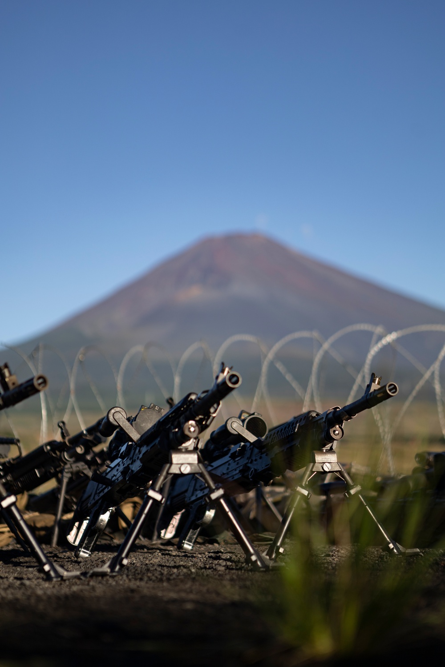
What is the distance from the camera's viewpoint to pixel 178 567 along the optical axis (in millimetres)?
7312

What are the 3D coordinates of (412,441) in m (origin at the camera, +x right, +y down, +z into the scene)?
(1.27, 0.72, 4.45)

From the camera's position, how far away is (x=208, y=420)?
6.71 m

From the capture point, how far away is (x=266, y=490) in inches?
487

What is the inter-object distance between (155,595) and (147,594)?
0.32ft

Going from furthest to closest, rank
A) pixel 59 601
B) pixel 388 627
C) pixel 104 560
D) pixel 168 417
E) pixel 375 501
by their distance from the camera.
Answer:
pixel 375 501 > pixel 104 560 > pixel 168 417 > pixel 59 601 > pixel 388 627

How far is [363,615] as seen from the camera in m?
3.97

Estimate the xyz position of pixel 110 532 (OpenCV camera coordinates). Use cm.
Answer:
(-186, 330, 1102)

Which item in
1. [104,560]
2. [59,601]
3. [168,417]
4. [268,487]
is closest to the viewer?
[59,601]

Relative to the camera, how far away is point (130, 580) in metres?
6.18

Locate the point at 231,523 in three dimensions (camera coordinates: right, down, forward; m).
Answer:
(0.09, 1.81, 6.35)

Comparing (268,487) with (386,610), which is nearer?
(386,610)

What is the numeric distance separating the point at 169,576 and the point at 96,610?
1779mm

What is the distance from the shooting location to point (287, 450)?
8.06 meters

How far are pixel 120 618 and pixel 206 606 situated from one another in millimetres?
620

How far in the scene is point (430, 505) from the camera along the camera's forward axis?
9008 mm

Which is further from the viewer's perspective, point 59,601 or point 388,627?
point 59,601

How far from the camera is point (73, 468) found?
10.2 m

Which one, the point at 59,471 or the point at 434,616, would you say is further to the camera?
the point at 59,471

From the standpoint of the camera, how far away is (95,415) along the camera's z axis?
2854 inches

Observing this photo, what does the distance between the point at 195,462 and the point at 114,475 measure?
2427 mm

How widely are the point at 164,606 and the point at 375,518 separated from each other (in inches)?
130

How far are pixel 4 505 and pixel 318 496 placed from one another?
596cm
